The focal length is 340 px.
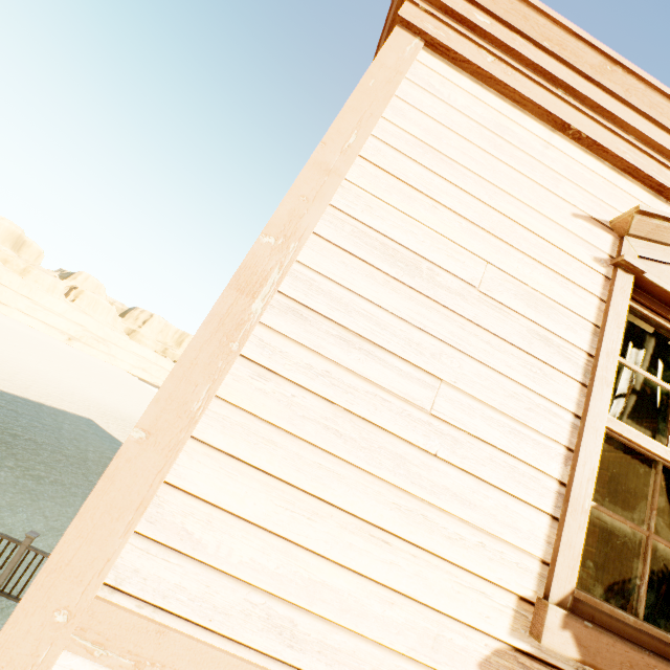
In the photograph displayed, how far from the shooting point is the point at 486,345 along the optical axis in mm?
1550

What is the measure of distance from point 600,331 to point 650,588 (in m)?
1.37

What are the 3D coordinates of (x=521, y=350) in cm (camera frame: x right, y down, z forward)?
(89, 7, 159)

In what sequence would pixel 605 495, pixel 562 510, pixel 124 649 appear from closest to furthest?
pixel 124 649 → pixel 562 510 → pixel 605 495

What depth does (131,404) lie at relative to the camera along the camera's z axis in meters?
35.0

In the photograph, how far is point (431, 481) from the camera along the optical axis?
134 centimetres

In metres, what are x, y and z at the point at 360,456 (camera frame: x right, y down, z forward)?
(0.10, 0.48, 1.31)

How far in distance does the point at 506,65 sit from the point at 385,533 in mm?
2556

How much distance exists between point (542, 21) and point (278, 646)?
10.8 feet

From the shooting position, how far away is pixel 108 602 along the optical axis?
1.03m

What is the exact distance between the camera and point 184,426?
3.85ft

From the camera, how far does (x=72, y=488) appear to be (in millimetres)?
10594

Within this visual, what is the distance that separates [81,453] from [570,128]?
17965mm

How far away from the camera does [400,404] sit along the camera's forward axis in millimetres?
1392

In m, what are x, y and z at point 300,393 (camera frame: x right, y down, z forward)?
(-0.13, 0.23, 1.31)

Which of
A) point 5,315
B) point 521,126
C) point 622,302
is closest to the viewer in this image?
point 622,302

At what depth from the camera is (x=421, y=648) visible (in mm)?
1193

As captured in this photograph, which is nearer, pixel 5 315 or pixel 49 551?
pixel 49 551

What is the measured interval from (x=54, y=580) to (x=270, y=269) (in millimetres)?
1216

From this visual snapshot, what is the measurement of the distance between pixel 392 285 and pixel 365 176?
0.57 m

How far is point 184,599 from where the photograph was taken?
1078 mm

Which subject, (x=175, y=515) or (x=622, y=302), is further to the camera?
(x=622, y=302)

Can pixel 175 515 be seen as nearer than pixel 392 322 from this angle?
Yes
